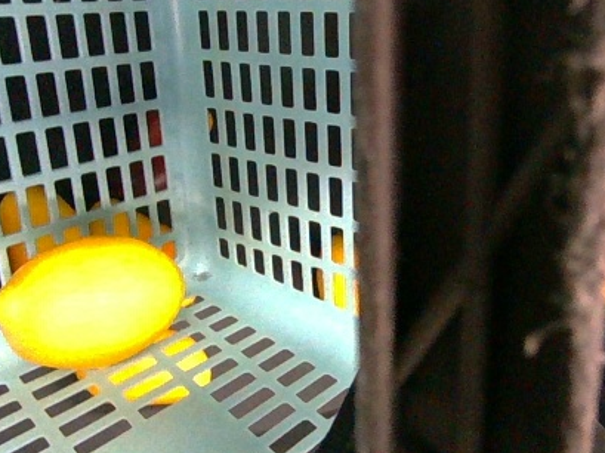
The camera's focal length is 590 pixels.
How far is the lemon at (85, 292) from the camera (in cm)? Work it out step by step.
True size ≈ 6.2 cm
Opposite edges: (58, 246), (125, 358)
Apparent size = √((125 - 58)² + (358 - 246)²) = 131 px
Distance = focal length × true size / apparent size = 590 × 6.2 / 131 = 27.9 cm
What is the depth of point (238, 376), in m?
0.293
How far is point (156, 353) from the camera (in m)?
0.307
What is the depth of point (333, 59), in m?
0.269
